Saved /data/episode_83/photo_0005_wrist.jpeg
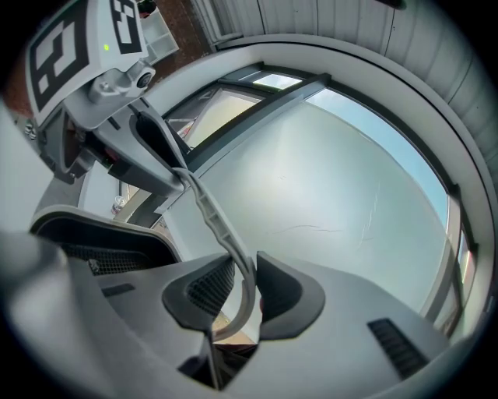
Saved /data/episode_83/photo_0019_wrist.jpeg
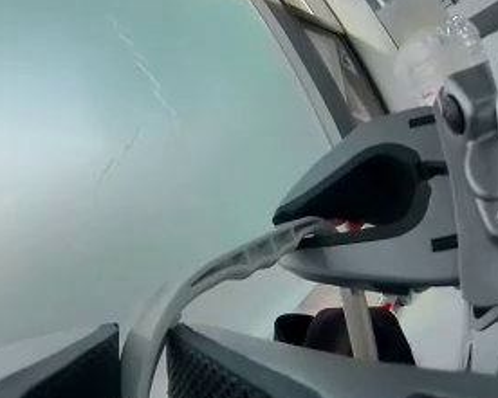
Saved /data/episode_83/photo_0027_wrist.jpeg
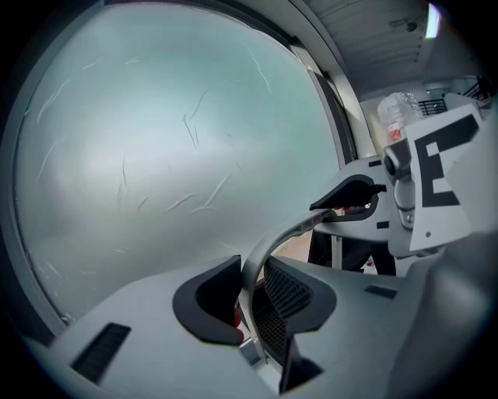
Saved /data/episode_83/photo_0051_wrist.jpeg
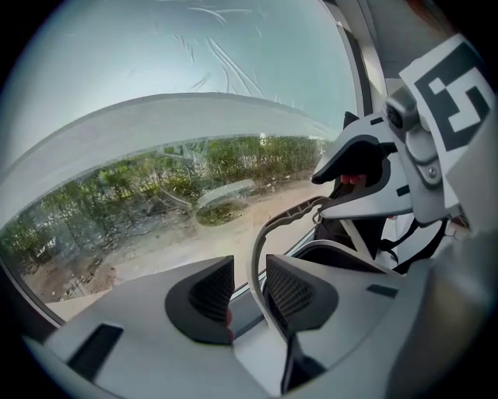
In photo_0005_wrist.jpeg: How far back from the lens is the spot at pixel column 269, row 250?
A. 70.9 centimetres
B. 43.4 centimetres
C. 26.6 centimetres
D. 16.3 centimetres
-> B
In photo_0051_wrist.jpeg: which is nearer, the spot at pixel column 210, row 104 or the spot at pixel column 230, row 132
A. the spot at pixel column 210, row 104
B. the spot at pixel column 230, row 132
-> A
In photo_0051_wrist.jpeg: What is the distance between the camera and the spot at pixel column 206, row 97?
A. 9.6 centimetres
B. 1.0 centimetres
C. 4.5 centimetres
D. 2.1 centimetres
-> A
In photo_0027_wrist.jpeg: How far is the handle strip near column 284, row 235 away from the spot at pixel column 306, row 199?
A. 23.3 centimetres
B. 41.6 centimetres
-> B
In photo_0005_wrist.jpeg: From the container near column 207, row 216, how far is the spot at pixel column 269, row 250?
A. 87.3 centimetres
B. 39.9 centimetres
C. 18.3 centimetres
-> B
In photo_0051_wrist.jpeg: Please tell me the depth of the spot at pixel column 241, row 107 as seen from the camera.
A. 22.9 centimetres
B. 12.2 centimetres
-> B
